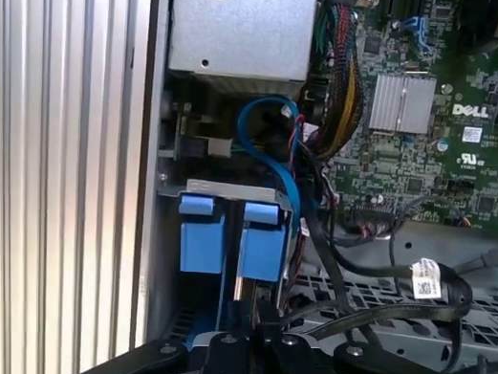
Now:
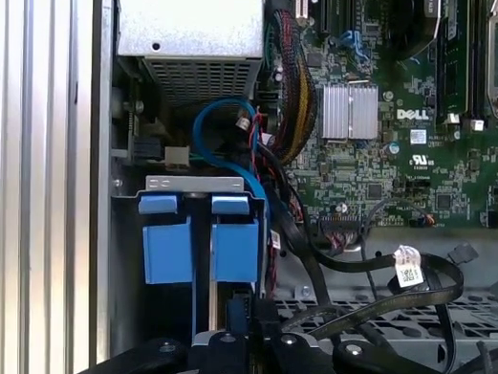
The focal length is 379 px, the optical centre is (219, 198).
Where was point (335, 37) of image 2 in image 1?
[400, 21]
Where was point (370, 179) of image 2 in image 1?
[412, 173]
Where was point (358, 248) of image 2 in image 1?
[389, 237]
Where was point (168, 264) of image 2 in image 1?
[201, 257]
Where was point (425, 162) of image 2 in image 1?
[475, 161]
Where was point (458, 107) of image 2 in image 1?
out of view
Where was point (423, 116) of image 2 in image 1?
[482, 113]
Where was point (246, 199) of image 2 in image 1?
[276, 209]
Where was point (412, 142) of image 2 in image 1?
[464, 139]
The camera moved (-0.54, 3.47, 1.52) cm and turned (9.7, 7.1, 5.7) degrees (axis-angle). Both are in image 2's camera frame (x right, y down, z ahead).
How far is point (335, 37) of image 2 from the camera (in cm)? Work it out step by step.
Match in image 1: (400, 21)
Lens distortion: small
With the camera's turn undone = (400, 21) rotated by (-9.7, -7.1, -5.7) degrees = (323, 87)
Parallax in y = 87 − 37 = 50 px
Pixels from centre = 87 − 198 = -111 px
Depth = (focal length × move down − pixels from centre × move ahead) / parallax = (379 × 3.47 − (-111) × 1.52) / 50 = (1315.13 − (-168.72)) / 50 = 1483.85 / 50 = 29.7 cm
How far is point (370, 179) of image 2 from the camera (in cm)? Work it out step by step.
Match in image 1: (412, 173)
Lens distortion: small
With the camera's turn undone = (412, 173) rotated by (-9.7, -7.1, -5.7) degrees = (356, 221)
Parallax in y = 221 − 179 = 42 px
Pixels from centre = 221 − 198 = 23 px
Depth = (focal length × move down − pixels from centre × move ahead) / parallax = (379 × 3.47 − 23 × 1.52) / 42 = (1315.13 − 34.96) / 42 = 1280.17 / 42 = 30.5 cm
